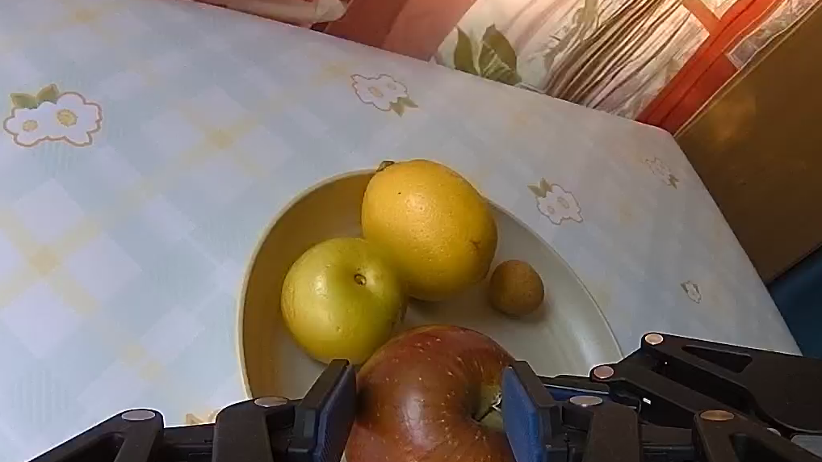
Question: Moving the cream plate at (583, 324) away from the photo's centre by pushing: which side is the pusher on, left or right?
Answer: left

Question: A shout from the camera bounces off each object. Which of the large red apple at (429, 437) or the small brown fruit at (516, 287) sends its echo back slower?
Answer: the small brown fruit

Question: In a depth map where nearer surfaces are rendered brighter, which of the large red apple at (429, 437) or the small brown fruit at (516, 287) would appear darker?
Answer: the small brown fruit

